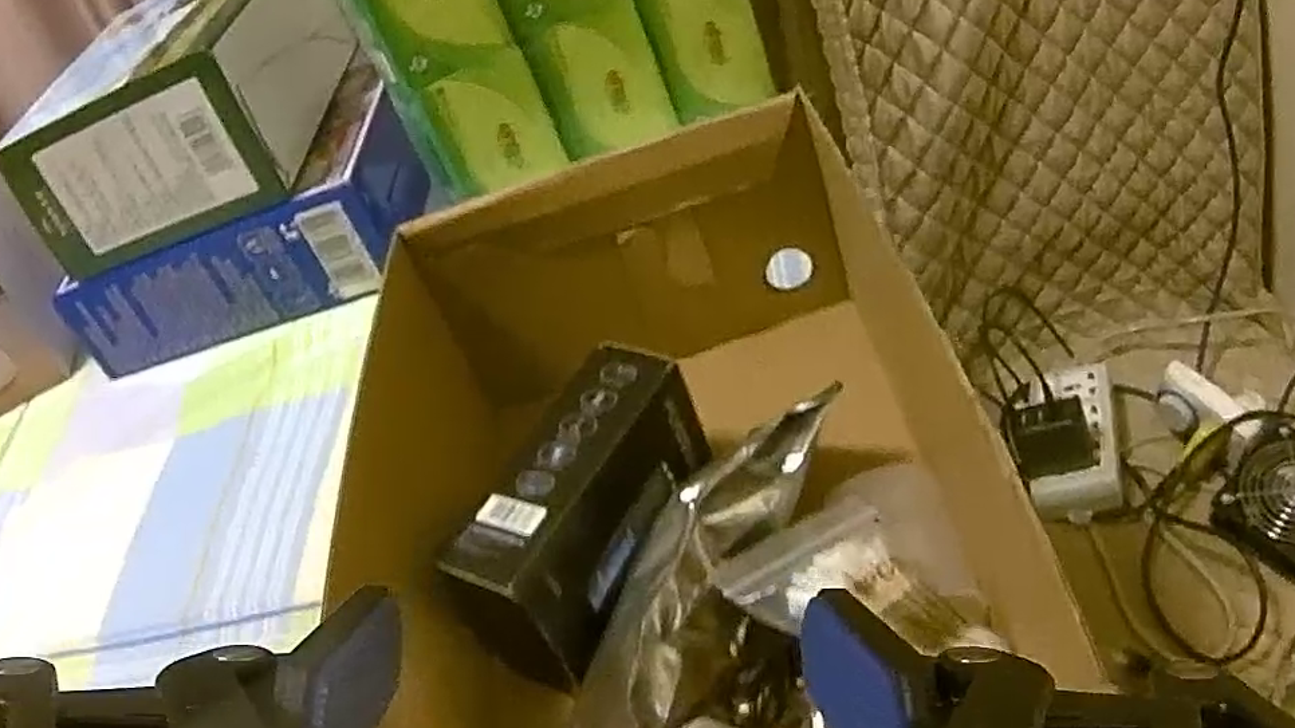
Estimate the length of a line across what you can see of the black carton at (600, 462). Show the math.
Physical size ≈ 13.9 cm
Endpoints: (491, 650), (661, 359)
Size in pixels = sqrt((661 - 491)^2 + (650 - 359)^2) = 337 px
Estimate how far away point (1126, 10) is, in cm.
69.2
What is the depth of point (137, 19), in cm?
74.6
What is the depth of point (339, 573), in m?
0.326
